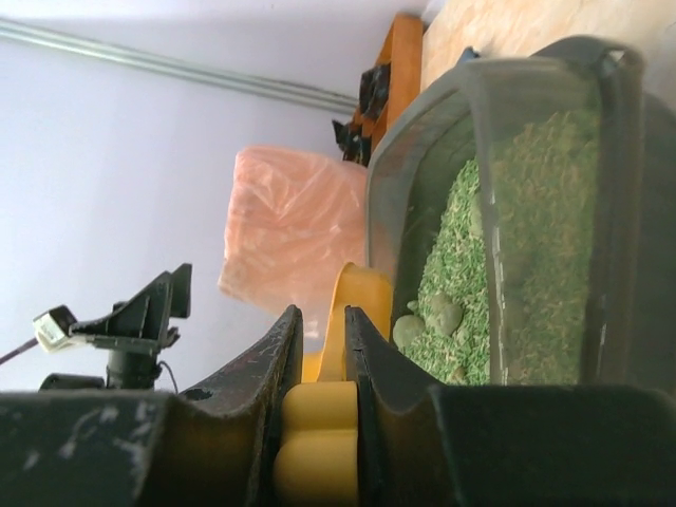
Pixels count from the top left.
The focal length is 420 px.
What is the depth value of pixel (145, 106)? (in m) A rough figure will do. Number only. 0.93
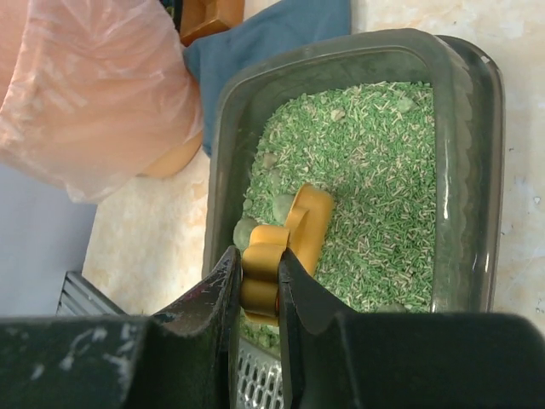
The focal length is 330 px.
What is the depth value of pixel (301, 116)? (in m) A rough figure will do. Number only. 0.37
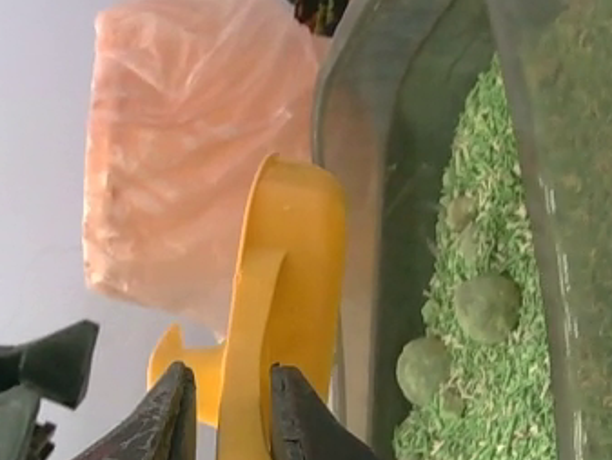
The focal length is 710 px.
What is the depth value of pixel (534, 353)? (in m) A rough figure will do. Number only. 0.29
